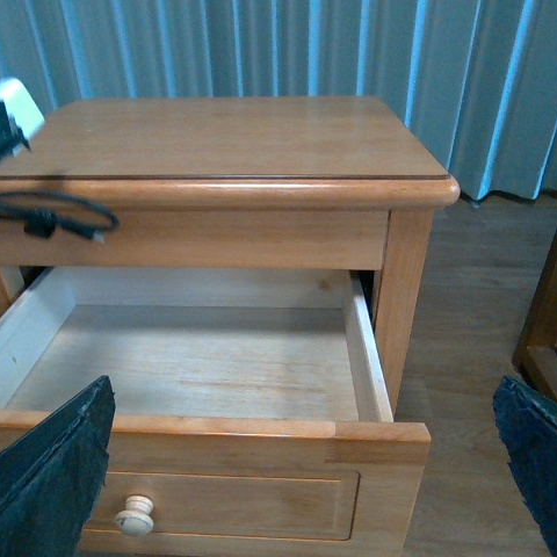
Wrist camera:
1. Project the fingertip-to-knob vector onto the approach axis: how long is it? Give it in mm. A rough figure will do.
102
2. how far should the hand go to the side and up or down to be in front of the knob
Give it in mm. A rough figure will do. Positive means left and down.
(+87, +210)
